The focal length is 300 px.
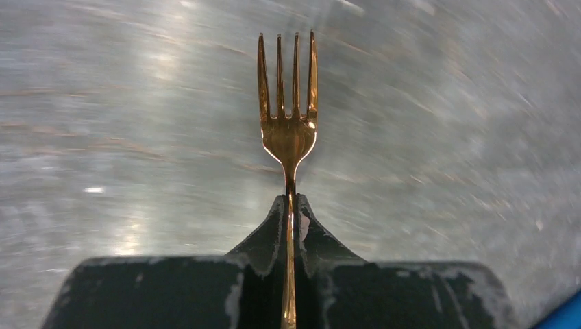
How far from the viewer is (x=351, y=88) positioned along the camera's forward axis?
0.14m

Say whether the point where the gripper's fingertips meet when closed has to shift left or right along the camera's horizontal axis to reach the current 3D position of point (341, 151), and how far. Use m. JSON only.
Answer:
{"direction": "right", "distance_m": 0.026}

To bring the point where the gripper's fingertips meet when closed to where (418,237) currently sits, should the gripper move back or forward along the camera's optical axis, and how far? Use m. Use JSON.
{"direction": "forward", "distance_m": 0.038}

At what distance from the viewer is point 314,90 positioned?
0.13 metres

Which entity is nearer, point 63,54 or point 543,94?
point 63,54

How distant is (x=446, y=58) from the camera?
0.14 meters

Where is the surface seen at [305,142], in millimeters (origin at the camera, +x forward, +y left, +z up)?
(129, -5, 10)

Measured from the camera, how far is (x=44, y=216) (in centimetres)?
15.5

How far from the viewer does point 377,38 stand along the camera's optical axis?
13.0 cm

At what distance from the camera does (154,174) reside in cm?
15.0

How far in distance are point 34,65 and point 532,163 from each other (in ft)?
0.83

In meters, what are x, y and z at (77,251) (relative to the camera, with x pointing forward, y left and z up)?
(0.167, 0.124, -0.049)

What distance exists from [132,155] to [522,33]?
19.2 centimetres

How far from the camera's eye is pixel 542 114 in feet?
0.51

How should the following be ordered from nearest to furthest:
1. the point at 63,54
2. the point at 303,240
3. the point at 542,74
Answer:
the point at 303,240, the point at 63,54, the point at 542,74

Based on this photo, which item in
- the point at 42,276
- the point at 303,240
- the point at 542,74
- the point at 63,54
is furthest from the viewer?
the point at 42,276

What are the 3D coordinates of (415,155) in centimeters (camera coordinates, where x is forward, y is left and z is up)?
(15.9, -6.5, 0.6)

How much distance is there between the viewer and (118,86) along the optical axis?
12.9cm

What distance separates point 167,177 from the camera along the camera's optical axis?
151 millimetres

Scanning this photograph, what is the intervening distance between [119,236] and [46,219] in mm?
36

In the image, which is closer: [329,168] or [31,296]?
[329,168]

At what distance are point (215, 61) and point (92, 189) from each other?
9.3 cm

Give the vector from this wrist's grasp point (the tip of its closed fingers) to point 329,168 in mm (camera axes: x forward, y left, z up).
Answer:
(9, -20, 17)

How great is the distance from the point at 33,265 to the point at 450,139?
0.24 metres

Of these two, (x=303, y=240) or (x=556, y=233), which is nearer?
(x=303, y=240)

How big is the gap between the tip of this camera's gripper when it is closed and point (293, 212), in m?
0.03

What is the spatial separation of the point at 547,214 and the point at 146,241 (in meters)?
0.25
